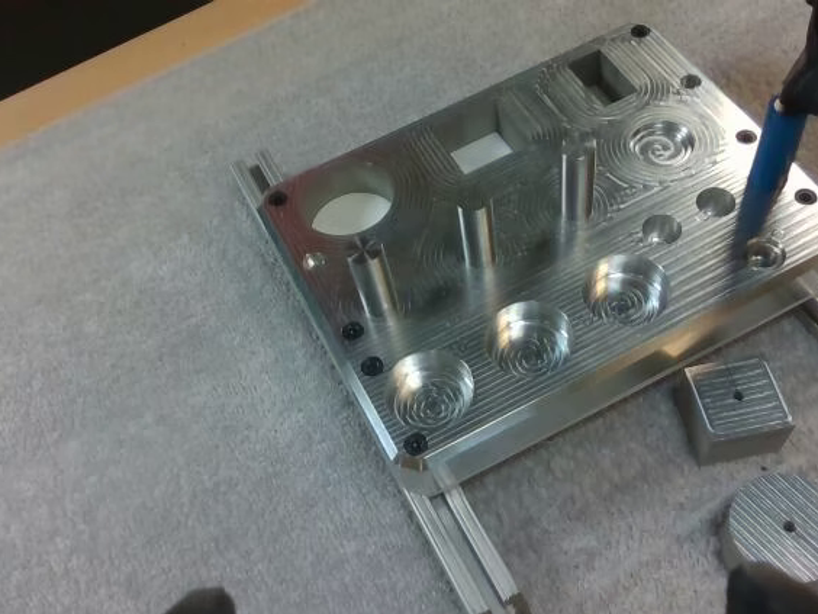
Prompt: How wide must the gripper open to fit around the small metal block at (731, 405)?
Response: 1.8 in

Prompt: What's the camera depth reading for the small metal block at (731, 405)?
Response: 16.1 in

